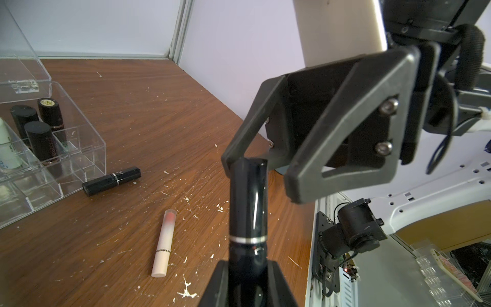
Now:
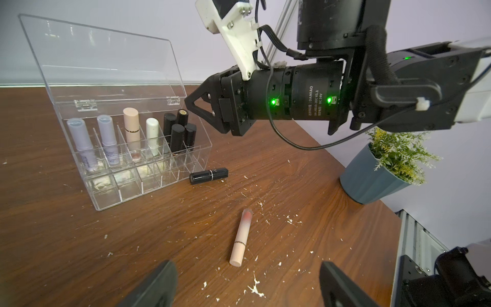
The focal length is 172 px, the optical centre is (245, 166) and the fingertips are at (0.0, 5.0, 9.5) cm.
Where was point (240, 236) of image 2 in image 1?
[162, 243]
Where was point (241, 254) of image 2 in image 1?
[165, 263]
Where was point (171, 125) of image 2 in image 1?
[23, 124]
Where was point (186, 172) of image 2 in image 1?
[76, 182]
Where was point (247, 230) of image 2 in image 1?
[171, 234]
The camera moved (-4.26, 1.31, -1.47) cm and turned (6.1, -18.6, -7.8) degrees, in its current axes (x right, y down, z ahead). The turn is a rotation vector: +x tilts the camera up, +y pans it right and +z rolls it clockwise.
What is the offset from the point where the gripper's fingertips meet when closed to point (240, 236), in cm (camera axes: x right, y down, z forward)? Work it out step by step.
Same point in image 1: (162, 243)
Lens distortion: small
With the camera's turn undone = (162, 243) rotated by (-6.1, 18.6, 7.8) degrees = (211, 249)
Disparity in x = 211 - 240 = -29 px
Pixels from centre = 211 - 245 = -34 px
Depth = (focal length · move right - pixels from centre · move ahead) / disparity = (172 · (-4.26) - (-34) · (-1.47)) / (-29) = (-732.72 - 49.98) / (-29) = -782.7 / (-29) = 27.0 cm
Right of the camera ≈ -0.8 cm
Down from the camera ≈ 10.2 cm
Offset = (right, down, depth) - fingertips = (-0.8, 10.2, 27.0) - (0.0, 5.0, 9.5) = (-0.8, 5.2, 17.5) cm
Between the fingers? no
